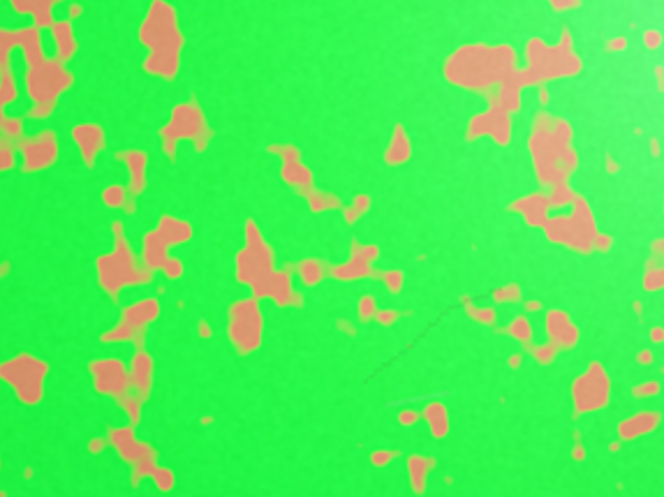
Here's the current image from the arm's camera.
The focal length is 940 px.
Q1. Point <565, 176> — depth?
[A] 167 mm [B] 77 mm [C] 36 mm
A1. [A]

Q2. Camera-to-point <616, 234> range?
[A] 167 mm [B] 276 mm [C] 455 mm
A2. [A]

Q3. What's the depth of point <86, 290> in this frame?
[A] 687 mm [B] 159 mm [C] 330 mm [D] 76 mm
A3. [B]

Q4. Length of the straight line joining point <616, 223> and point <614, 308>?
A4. 15 mm.

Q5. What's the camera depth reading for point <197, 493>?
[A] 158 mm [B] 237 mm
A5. [A]

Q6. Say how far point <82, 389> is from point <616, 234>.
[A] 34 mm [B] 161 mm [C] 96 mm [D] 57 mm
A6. [C]

